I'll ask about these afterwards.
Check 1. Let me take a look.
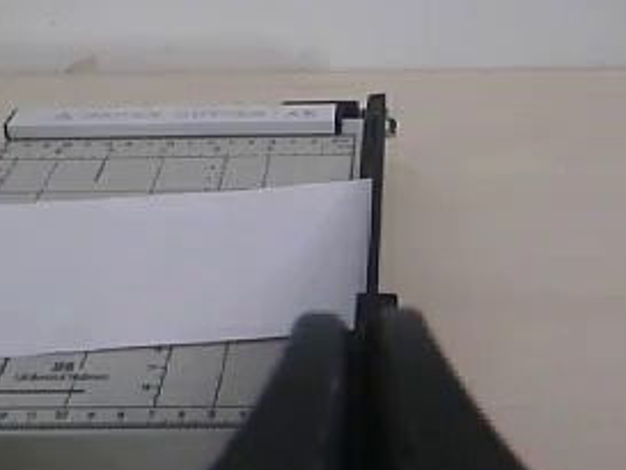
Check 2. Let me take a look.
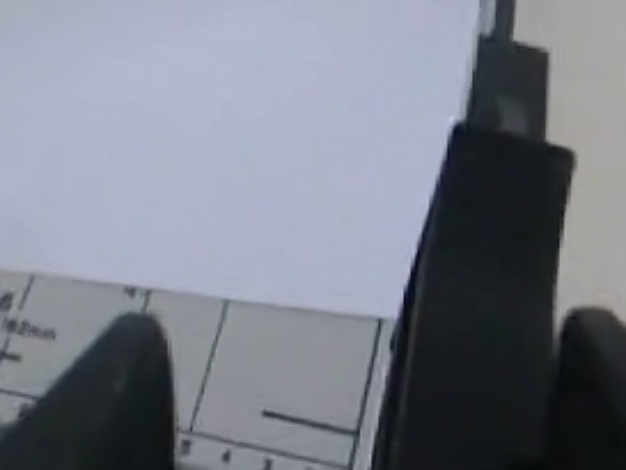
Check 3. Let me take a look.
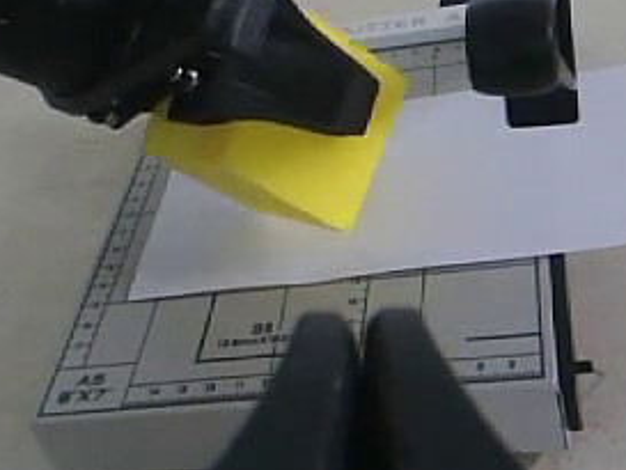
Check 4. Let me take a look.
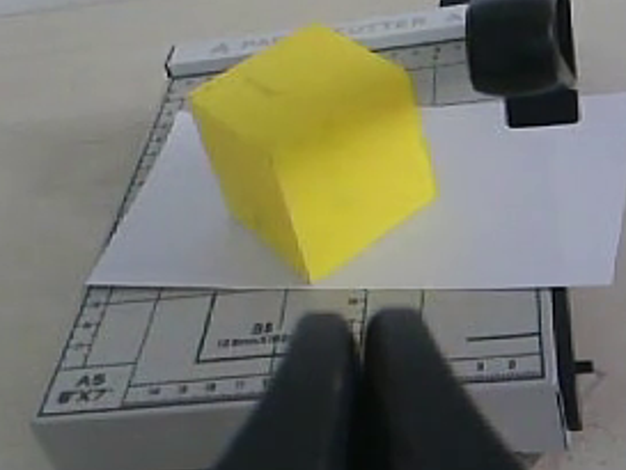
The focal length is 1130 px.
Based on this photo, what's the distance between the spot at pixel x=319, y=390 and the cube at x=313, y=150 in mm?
291
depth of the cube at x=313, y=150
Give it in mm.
388
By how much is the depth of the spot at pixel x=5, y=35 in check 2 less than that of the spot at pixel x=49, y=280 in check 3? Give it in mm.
186
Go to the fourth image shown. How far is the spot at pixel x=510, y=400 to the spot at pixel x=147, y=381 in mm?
126
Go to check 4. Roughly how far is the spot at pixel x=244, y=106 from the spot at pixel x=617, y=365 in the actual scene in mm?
161
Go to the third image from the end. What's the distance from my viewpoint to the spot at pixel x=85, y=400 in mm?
99
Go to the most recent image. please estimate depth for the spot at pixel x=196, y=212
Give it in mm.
473
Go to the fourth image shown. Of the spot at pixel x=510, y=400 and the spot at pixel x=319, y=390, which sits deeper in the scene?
spot at pixel x=510, y=400
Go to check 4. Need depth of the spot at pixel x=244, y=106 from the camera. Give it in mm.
406
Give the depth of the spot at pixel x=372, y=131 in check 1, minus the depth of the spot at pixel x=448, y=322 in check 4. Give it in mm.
165
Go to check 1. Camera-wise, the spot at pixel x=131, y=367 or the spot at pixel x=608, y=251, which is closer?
spot at pixel x=131, y=367
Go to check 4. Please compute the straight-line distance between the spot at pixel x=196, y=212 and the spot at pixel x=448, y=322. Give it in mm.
133
